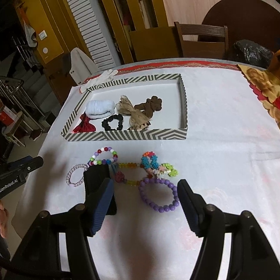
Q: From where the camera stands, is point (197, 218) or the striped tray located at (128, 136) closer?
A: Point (197, 218).
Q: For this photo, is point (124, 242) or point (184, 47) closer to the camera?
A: Point (124, 242).
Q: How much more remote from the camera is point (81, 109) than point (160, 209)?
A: 0.22 m.
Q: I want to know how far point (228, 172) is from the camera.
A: 0.20 m.
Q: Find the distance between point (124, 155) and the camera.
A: 0.28 m.
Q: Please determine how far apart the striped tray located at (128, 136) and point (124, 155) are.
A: 0.04 m.
